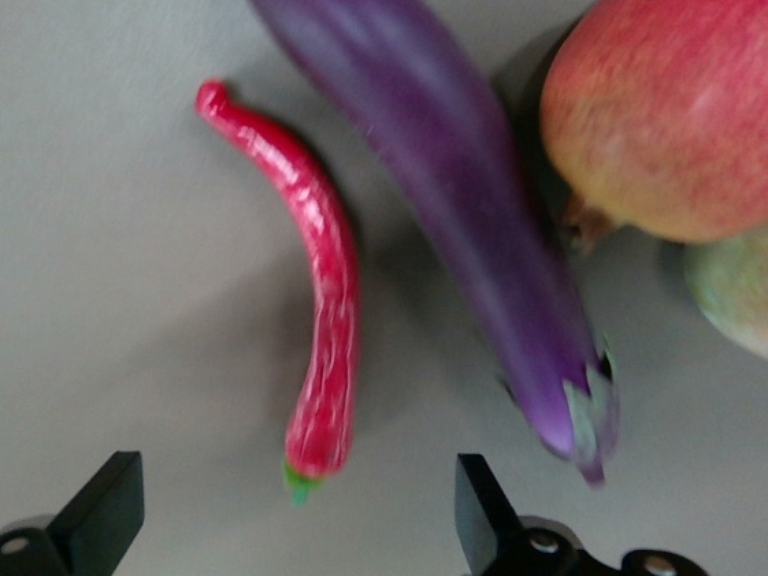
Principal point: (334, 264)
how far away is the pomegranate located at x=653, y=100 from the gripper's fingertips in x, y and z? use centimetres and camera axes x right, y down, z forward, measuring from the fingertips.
(9.0, -10.3, -3.4)
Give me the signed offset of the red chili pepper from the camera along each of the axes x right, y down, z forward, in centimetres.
(-0.6, 6.4, 20.7)
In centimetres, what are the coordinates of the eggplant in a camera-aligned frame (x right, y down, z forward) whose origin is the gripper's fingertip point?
(1.3, -12.9, -2.3)
